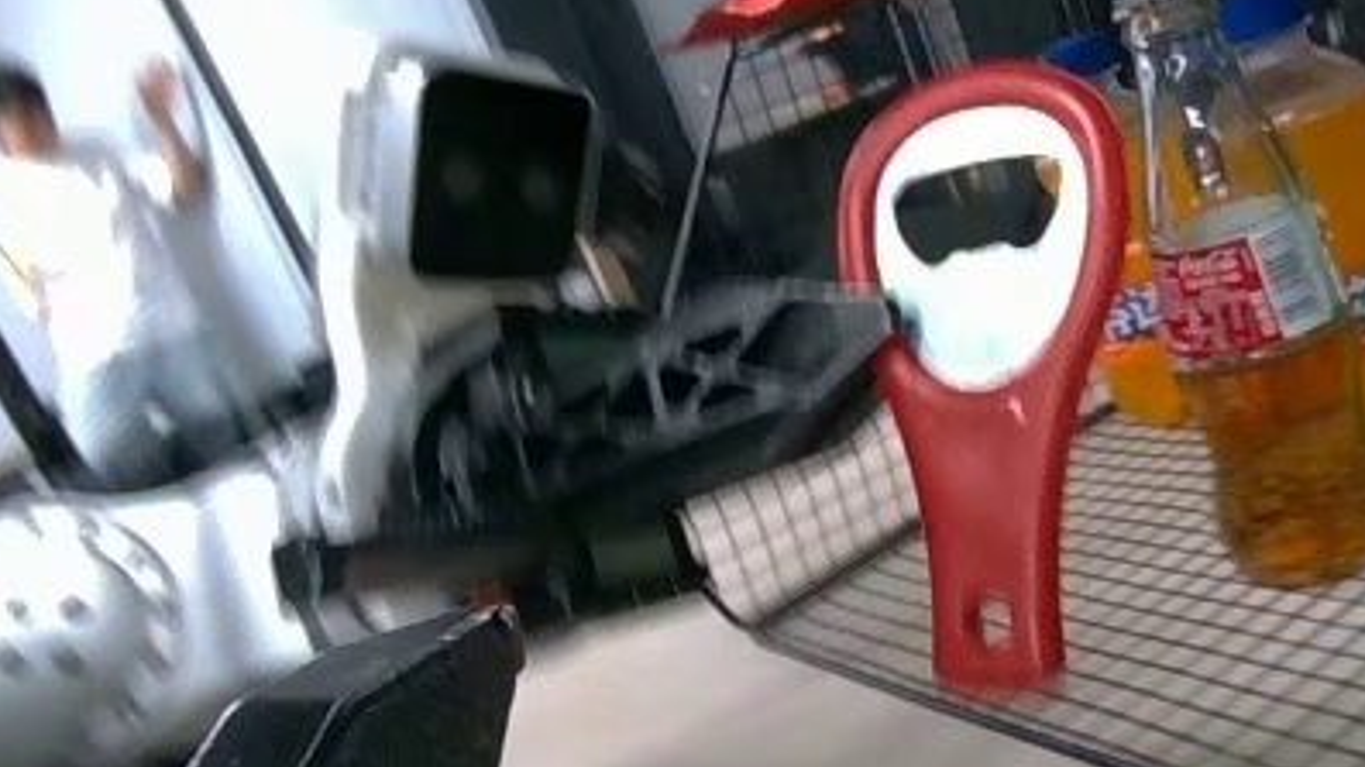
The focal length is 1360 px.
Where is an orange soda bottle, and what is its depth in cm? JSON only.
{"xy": [1315, 91], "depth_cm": 43.3}
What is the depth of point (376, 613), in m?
0.277
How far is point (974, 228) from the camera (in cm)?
21.4
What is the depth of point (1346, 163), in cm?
43.7
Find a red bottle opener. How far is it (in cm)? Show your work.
Pixel: (988, 369)
Edges: (983, 67), (983, 689)
Apparent span = 689 - 67 = 622 px
Real span: about 9.5 cm
Depth = focal length * real span / apparent span = 1360 * 9.5 / 622 = 20.8 cm
